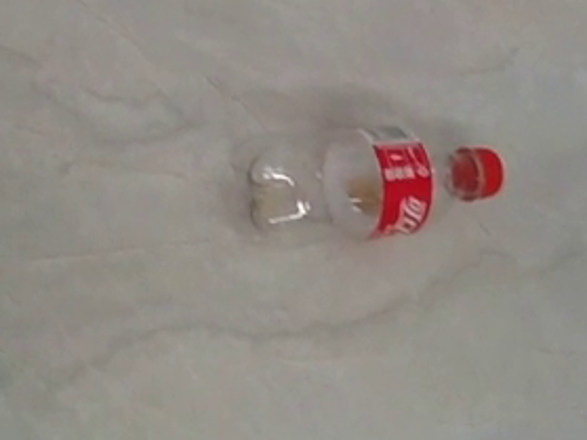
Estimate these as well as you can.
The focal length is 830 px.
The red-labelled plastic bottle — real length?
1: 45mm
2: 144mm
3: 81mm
2: 144mm
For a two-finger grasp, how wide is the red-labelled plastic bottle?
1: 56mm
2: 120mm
1: 56mm
